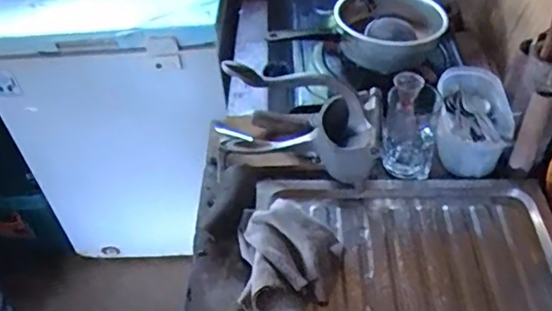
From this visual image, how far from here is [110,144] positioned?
1.65 metres

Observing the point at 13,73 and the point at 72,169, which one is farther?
the point at 72,169

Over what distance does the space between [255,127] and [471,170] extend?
1.090 ft

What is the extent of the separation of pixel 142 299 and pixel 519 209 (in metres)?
1.28

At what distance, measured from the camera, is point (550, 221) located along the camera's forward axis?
2.477ft

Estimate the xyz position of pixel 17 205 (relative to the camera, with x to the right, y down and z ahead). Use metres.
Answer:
(-0.799, 0.154, 1.685)

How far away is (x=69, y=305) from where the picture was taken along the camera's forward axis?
1745mm

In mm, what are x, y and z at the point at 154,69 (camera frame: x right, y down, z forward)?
(-280, -199, 1266)

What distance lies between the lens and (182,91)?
1.40 m

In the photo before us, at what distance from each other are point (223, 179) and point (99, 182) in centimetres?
114.0

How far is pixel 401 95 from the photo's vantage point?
2.631ft

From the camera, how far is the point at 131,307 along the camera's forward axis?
1730 mm

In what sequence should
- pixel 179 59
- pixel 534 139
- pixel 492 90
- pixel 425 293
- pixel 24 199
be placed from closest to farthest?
pixel 425 293 → pixel 534 139 → pixel 492 90 → pixel 179 59 → pixel 24 199

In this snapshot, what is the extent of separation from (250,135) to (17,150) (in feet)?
3.24

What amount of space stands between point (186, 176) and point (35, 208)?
0.47 meters

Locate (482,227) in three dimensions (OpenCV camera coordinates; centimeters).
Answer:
(29.4, 10.3, 78.1)

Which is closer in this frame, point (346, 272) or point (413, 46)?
point (346, 272)

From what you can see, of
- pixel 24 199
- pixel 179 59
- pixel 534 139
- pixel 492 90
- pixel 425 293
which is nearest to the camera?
pixel 425 293

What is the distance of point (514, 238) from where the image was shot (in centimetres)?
77.5

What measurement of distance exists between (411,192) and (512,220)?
14.5 centimetres

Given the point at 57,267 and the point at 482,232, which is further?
the point at 57,267

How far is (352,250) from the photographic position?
0.72m

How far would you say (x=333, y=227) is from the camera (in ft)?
2.46
